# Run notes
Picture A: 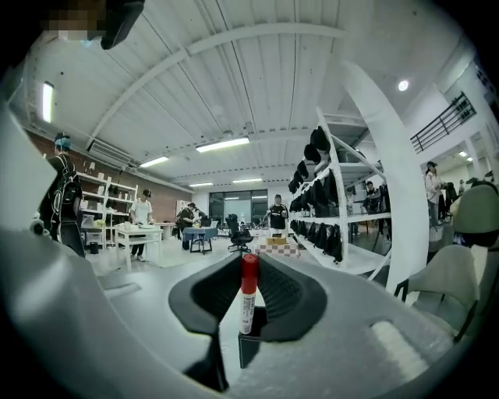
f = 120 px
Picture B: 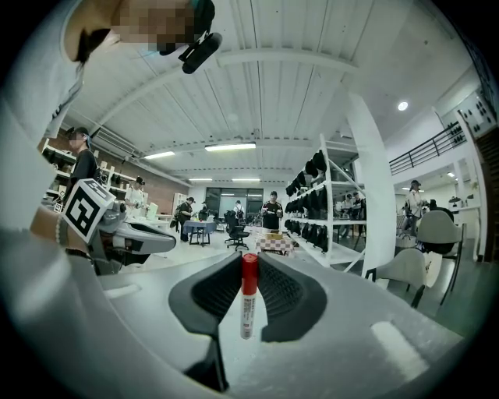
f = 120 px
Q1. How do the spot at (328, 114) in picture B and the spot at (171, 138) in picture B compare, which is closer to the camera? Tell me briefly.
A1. The spot at (328, 114) in picture B is the nearer one.

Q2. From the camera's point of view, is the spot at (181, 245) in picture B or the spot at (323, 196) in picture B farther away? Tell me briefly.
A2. It's the spot at (181, 245) in picture B.

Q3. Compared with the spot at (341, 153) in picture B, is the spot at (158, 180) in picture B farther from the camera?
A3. yes

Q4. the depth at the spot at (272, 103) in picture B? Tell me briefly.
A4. The depth is 5.4 feet.

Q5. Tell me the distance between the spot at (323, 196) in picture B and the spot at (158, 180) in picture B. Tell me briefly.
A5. Approximately 19.4 feet.

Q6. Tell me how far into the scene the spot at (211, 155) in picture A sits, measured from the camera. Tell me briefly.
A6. 10.8 feet or so.

